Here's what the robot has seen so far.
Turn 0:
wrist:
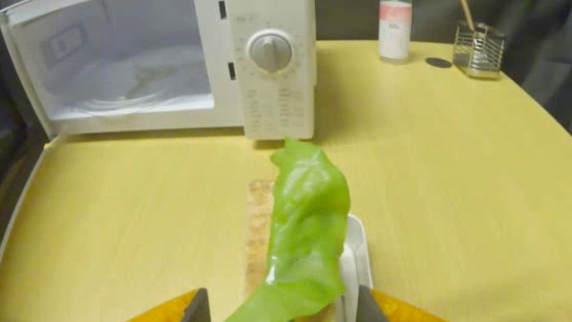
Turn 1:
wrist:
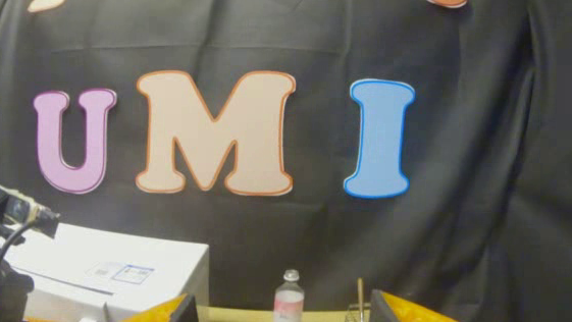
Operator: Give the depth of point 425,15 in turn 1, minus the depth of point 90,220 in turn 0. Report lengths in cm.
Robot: 39.0 cm
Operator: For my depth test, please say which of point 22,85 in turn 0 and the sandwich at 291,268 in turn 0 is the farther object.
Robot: Point 22,85 in turn 0
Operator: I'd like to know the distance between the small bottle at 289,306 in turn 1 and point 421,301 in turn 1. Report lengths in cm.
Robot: 40.8 cm
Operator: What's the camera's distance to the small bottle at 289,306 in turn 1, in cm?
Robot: 58.2 cm
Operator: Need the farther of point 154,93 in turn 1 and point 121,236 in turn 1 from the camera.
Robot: Point 154,93 in turn 1
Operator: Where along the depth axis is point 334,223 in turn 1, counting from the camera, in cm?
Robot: 72.9 cm
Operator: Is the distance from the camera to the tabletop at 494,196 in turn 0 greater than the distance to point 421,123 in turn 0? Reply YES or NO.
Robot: NO
